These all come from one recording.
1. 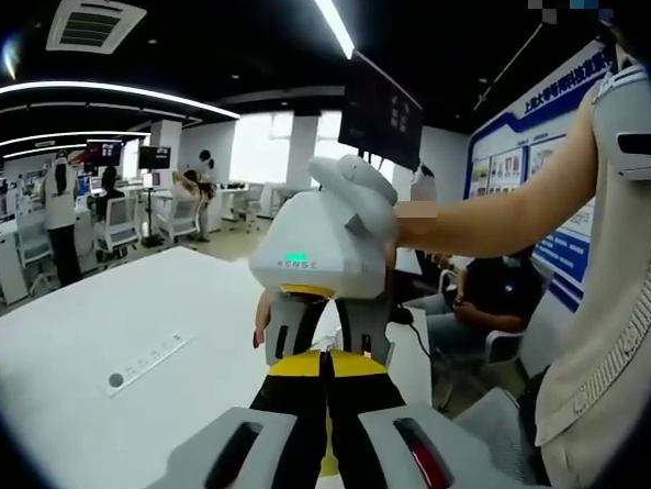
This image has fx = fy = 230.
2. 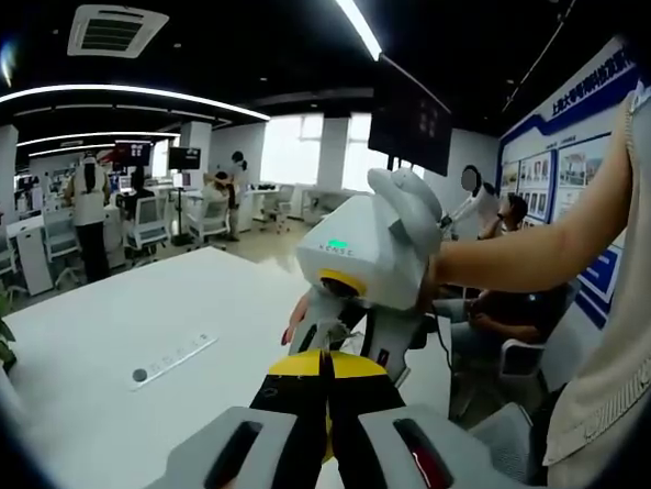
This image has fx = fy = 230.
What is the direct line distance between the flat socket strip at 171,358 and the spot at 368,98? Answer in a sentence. Between the flat socket strip at 171,358 and the spot at 368,98, the distance is 4.66 m.
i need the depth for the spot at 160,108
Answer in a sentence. From the lens, the spot at 160,108 is about 3.71 m away.
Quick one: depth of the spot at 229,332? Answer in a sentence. The scene depth at the spot at 229,332 is 0.55 m.
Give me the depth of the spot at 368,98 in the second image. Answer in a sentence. The estimated depth of the spot at 368,98 in the second image from the camera is 3.74 m.
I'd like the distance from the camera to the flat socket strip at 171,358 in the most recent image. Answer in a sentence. The depth of the flat socket strip at 171,358 in the most recent image is 0.41 m.
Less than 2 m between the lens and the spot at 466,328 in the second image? Yes
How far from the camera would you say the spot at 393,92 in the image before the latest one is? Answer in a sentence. The spot at 393,92 in the image before the latest one lies at roughly 0.78 m from the camera.
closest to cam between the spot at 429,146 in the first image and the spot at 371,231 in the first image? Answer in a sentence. When the spot at 429,146 in the first image and the spot at 371,231 in the first image are compared by distance to the camera, the closer is the spot at 371,231 in the first image.
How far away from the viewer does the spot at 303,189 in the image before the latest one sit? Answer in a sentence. The scene depth at the spot at 303,189 in the image before the latest one is 5.04 m.
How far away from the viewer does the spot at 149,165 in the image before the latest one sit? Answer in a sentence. Relative to the camera, the spot at 149,165 in the image before the latest one sits at a depth of 2.57 m.
